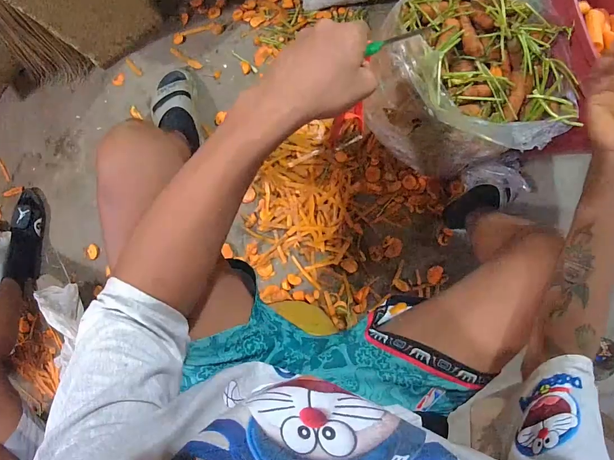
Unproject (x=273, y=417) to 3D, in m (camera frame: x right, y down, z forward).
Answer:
(-0.031, 0.151, 0.249)

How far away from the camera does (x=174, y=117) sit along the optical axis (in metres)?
0.723

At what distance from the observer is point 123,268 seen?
274 mm

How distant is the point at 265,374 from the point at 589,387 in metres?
0.361

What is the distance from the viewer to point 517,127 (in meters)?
0.428

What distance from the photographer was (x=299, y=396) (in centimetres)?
27.8

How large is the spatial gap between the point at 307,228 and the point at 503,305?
53.3 centimetres

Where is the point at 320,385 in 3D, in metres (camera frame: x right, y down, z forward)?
(0.011, 0.143, 0.294)

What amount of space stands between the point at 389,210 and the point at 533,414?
0.643m

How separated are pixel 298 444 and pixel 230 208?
0.654ft

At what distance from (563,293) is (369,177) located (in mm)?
594

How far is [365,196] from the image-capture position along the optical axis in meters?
0.844

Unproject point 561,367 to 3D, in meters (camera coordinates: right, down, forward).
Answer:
(0.260, 0.141, 0.261)

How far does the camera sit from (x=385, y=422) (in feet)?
0.847

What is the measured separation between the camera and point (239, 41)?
2.608 ft

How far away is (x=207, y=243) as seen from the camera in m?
0.281

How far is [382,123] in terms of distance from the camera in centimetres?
63.6
